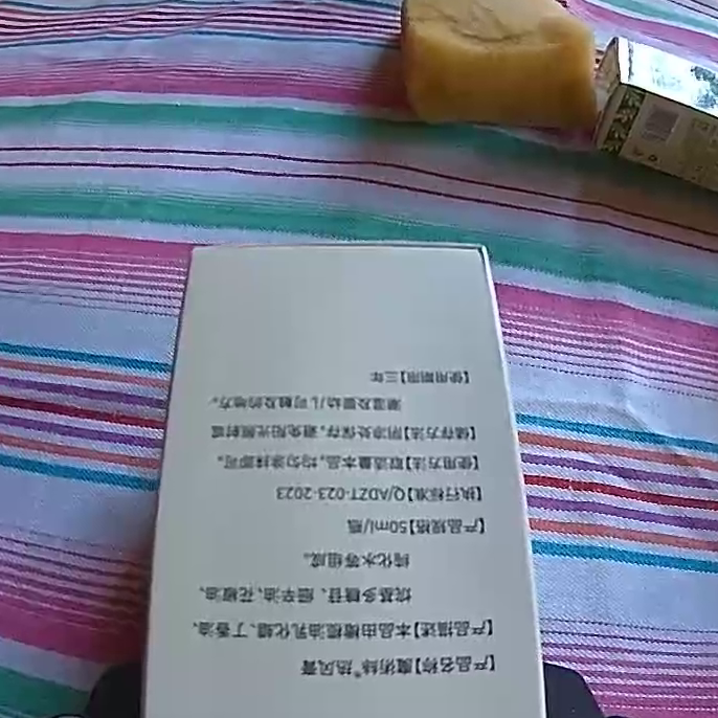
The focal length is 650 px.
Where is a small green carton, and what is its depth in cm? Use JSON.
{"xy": [700, 132], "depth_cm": 16.2}
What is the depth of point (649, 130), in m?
0.169
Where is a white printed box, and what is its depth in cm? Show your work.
Position in the image: (344, 577)
Edges: (152, 570), (533, 570)
Span in pixels = 533 - 152 = 381 px
Actual span ≈ 5.0 cm
Depth = focal length · actual span / span in pixels = 650 · 5.0 / 381 = 8.5 cm
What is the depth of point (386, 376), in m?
0.091
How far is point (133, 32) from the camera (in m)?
0.216
